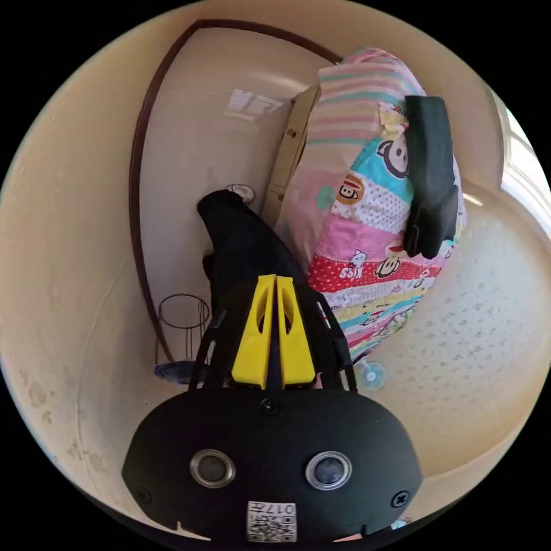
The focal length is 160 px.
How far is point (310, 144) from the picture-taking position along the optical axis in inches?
10.50

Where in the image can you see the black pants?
[240,247]

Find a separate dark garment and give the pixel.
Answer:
[431, 179]

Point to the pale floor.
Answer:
[189, 144]

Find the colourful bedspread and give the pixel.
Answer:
(367, 189)
